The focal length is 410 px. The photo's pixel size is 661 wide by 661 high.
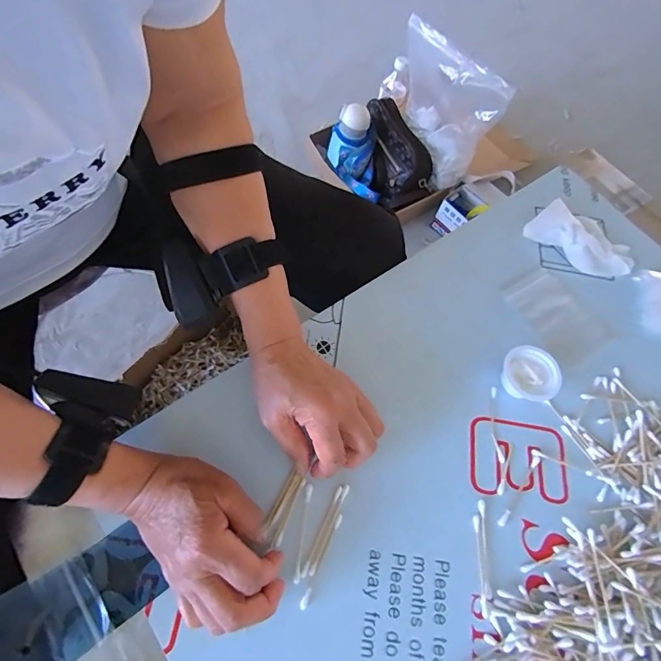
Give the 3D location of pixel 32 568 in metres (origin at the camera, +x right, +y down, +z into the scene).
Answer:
(-0.224, 0.179, 0.305)

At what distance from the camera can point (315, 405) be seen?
0.308m

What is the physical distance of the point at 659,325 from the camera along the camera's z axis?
454 millimetres

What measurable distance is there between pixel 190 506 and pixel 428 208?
968mm

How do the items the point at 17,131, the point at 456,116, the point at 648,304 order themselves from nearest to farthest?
the point at 17,131, the point at 648,304, the point at 456,116

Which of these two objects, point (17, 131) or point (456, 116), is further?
point (456, 116)

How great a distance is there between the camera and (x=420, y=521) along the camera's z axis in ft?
1.142

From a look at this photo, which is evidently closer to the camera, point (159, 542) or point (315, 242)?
point (159, 542)

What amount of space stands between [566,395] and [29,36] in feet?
1.530

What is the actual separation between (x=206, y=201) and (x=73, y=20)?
153mm

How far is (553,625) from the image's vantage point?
0.314 m

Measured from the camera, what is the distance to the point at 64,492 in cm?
26.5

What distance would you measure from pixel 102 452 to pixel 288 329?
16.3 cm

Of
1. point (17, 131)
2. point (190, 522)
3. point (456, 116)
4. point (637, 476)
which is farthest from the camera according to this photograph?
point (456, 116)

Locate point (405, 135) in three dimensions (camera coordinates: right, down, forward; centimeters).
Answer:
(17.8, -46.1, 96.3)

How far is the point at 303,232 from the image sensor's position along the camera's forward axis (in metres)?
0.493

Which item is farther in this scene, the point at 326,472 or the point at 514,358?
the point at 514,358

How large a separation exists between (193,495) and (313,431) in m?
0.095

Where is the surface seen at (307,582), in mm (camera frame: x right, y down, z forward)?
(-18, 198, 319)

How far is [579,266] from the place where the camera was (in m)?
0.472

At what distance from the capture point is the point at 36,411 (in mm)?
269

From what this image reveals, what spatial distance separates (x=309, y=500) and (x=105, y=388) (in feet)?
0.621

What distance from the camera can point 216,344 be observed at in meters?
0.794
